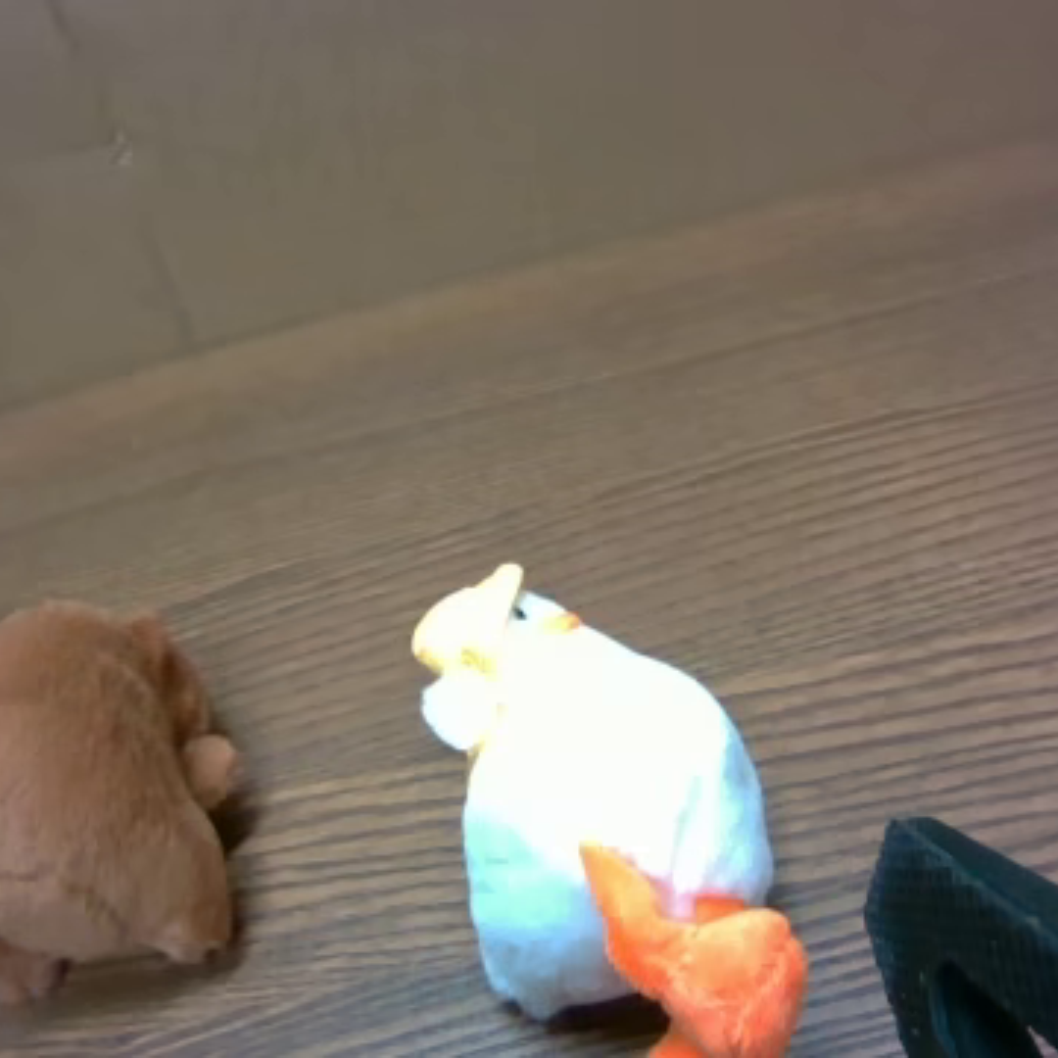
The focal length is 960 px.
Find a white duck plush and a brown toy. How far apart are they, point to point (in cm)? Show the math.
White duck plush: pixel (595, 733), depth ≈ 21.3 cm
Brown toy: pixel (77, 768), depth ≈ 24.8 cm
Offset in the image plane ≈ 12.9 cm
Depth offset = 24.8 − 21.3 = 3.5 cm
Straight-line distance = √(offset in the image plane² + depth offset²) = √(12.9² + 3.5²) = 13.4 cm
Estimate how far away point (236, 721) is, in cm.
34.7
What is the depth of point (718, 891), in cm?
19.8
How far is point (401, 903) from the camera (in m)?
0.27
